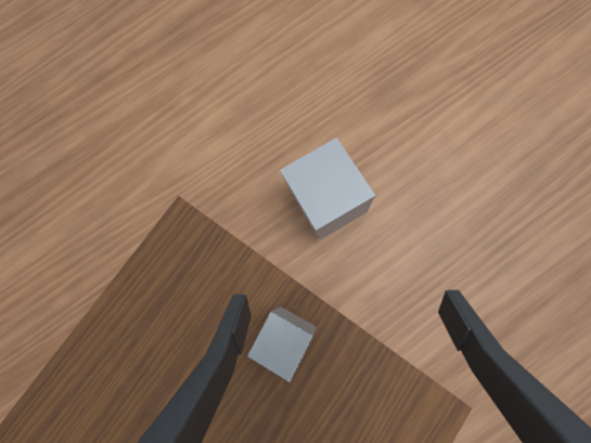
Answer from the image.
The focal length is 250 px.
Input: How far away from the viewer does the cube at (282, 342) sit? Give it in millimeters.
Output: 181mm
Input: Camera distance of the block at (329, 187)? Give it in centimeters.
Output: 18.9cm
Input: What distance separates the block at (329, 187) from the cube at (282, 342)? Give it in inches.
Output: 4.7in
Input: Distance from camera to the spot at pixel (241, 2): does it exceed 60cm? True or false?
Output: false
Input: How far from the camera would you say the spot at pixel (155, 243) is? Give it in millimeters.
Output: 255mm
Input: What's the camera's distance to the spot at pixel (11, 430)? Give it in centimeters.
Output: 23.4cm
